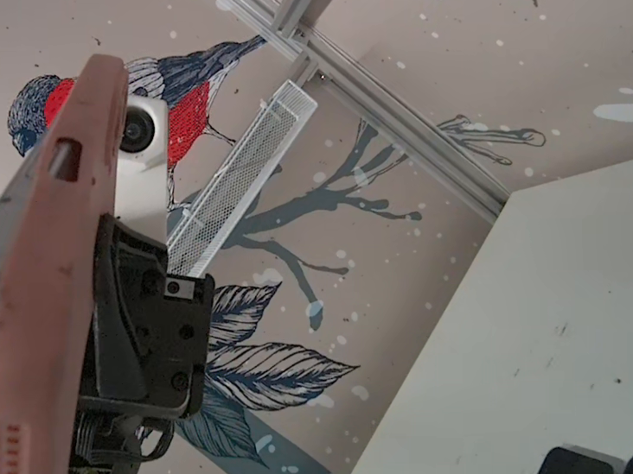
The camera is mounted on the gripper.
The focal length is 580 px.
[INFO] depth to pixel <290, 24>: 33in
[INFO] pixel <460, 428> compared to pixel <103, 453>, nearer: pixel <103, 453>
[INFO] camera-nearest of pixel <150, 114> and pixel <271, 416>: pixel <150, 114>
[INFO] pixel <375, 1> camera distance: 30in
